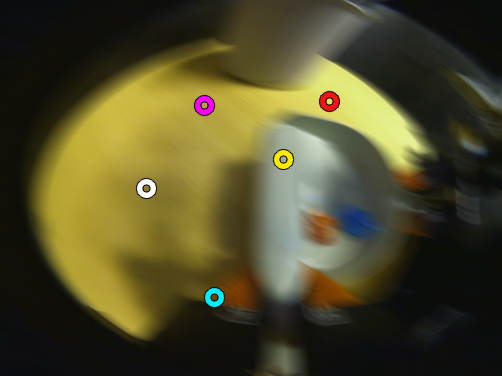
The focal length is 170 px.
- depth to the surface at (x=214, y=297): 9cm
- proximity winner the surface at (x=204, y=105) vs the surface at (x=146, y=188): the surface at (x=146, y=188)
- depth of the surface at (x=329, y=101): 27cm
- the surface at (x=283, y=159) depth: 12cm
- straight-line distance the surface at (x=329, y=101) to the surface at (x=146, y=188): 35cm
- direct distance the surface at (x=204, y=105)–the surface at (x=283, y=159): 18cm
